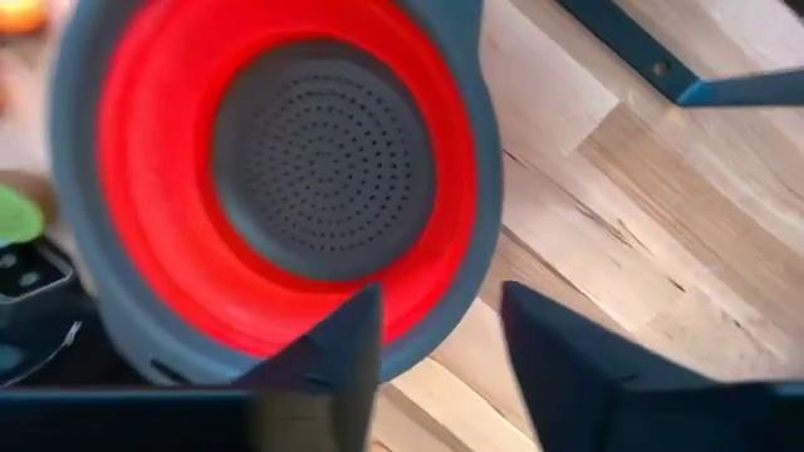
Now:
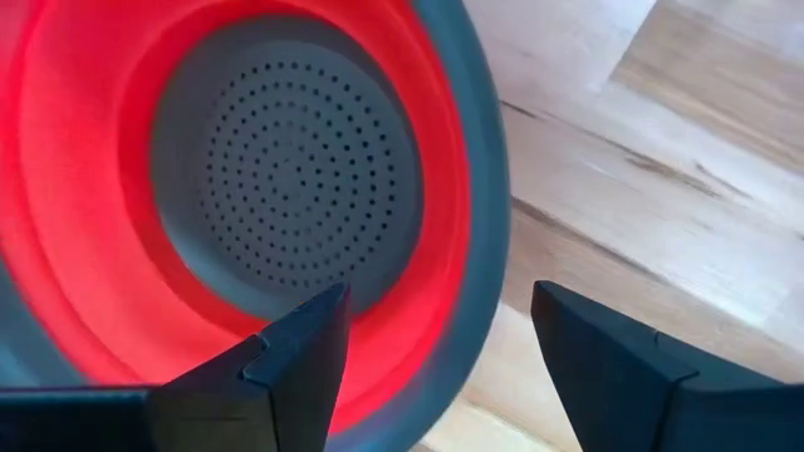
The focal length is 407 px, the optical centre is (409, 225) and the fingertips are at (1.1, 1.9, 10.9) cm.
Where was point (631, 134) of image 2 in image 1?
[582, 191]
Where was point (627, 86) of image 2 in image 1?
[586, 156]
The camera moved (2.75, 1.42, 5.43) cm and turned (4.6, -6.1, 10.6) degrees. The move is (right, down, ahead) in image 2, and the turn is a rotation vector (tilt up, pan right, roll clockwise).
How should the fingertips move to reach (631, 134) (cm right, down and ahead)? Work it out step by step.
Match in image 1: (582, 191)
Lens distortion: small
With the camera's turn undone = (582, 191) rotated by (-4.6, 6.1, -10.6) degrees = (627, 186)
Disparity in y = 186 - 134 = 52 px
Pixels from centre = 186 - 225 = -39 px
Depth = (focal length · move down - pixels from centre · move ahead) / disparity = (407 · 1.42 - (-39) · 5.43) / 52 = (577.94 - (-211.77)) / 52 = 789.71 / 52 = 15.2 cm
Right of the camera = (x - centre x) · depth / focal length = (631 - 409) · 15.2 / 407 = 8.3 cm
Down from the camera = (y - centre y) · depth / focal length = (134 - 225) · 15.2 / 407 = -3.4 cm
Offset = (right, down, depth) - fingertips = (8.3, -3.4, 15.2) - (1.1, 1.9, 10.9) = (7.2, -5.3, 4.3) cm
Is that point where the fingertips would close? no
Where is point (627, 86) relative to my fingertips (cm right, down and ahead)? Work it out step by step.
Match in image 1: (586, 156)
Lens distortion: small
With the camera's turn undone = (586, 156) rotated by (-4.6, 6.1, -10.6) degrees = (623, 150)
Disparity in y = 150 - 86 = 64 px
Pixels from centre = 150 - 225 = -75 px
Depth = (focal length · move down - pixels from centre · move ahead) / disparity = (407 · 1.42 - (-75) · 5.43) / 64 = (577.94 - (-407.25)) / 64 = 985.19 / 64 = 15.4 cm
Right of the camera = (x - centre x) · depth / focal length = (627 - 409) · 15.4 / 407 = 8.2 cm
Down from the camera = (y - centre y) · depth / focal length = (86 - 225) · 15.4 / 407 = -5.3 cm
Offset = (right, down, depth) - fingertips = (8.2, -5.3, 15.4) - (1.1, 1.9, 10.9) = (7.1, -7.2, 4.5) cm
Is that point where the fingertips would close? no
